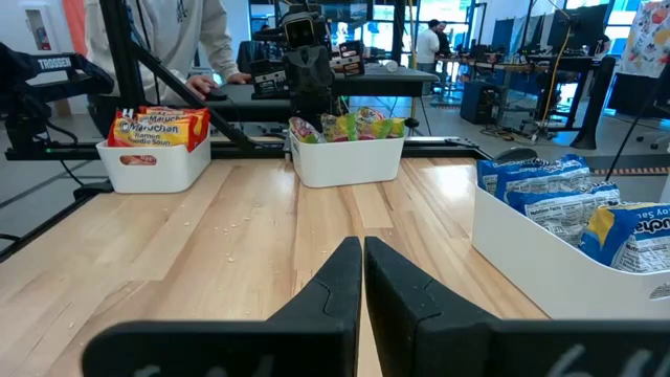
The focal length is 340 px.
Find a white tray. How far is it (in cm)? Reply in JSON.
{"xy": [348, 162], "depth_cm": 58.6}
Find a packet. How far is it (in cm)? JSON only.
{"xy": [626, 231], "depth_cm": 26.4}
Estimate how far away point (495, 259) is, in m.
0.385
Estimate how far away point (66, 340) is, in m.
0.285
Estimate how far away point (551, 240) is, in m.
0.298
